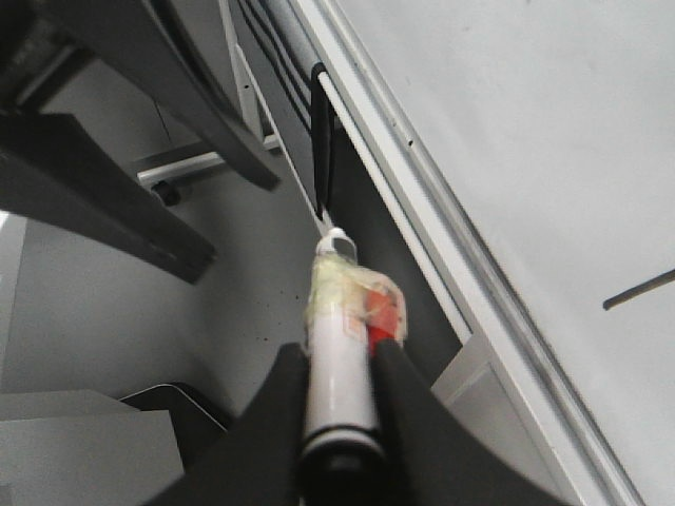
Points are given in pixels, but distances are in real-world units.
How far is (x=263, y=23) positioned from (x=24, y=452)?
0.542 metres

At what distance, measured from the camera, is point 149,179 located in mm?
1245

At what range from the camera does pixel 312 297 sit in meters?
0.137

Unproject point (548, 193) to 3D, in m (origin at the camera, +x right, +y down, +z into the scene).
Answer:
(0.088, -0.021, 0.219)

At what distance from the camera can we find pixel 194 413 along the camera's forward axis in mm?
933

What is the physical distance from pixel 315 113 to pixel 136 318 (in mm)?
754

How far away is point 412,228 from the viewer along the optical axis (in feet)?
1.342

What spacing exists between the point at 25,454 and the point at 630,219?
0.591 metres

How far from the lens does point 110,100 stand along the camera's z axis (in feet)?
4.145

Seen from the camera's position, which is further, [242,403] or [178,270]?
[242,403]

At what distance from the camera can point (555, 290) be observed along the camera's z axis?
239 mm

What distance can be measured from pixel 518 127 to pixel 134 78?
0.525ft

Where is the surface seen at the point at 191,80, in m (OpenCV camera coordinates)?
(-0.037, -0.040, 0.129)

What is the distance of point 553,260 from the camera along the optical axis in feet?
0.762

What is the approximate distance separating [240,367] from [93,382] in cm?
28.9

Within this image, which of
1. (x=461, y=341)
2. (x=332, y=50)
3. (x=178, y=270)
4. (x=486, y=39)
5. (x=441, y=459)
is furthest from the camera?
(x=332, y=50)

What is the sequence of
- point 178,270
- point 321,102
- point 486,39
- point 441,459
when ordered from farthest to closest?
1. point 321,102
2. point 486,39
3. point 178,270
4. point 441,459

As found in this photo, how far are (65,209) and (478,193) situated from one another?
0.202 metres

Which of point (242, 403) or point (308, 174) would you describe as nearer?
point (308, 174)

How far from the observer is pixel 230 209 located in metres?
1.266

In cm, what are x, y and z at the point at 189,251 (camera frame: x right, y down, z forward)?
(-4.5, 0.3, 15.3)

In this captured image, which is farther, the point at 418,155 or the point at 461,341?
the point at 461,341

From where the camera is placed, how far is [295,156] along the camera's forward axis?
2.453ft
